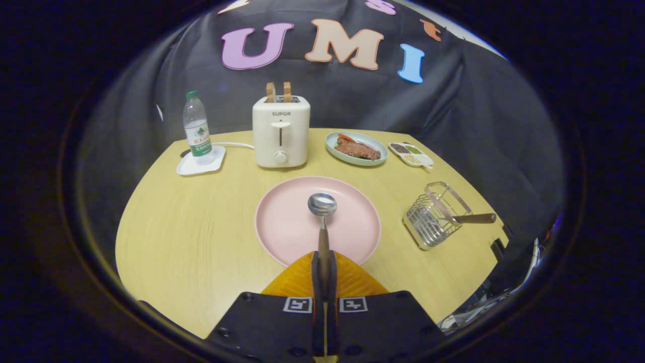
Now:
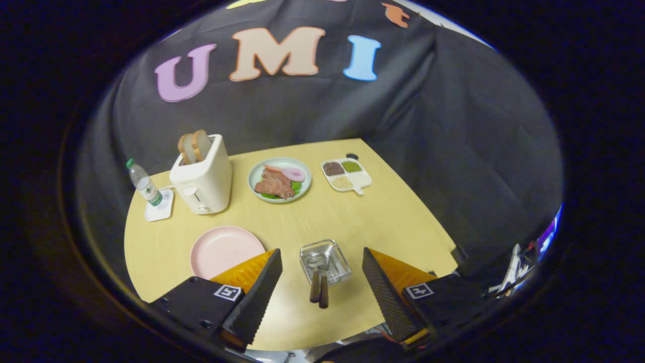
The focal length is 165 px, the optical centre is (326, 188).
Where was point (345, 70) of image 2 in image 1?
[399, 72]
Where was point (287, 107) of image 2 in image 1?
[352, 94]
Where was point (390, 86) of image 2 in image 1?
[432, 91]
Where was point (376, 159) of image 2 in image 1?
[428, 150]
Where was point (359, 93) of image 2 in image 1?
[409, 93]
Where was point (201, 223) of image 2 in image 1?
[268, 177]
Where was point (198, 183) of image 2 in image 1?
[295, 117]
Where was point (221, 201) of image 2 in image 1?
[302, 153]
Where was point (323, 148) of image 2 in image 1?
[382, 135]
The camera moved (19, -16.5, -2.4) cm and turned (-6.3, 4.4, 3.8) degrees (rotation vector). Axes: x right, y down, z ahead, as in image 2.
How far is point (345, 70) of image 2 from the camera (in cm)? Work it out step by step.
Same point in image 1: (399, 72)
Lens distortion: too large to triangulate
Estimated depth ≈ 50.3 cm
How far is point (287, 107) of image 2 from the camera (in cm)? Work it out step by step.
Same point in image 1: (352, 94)
Lens distortion: too large to triangulate
Estimated depth ≈ 57.9 cm
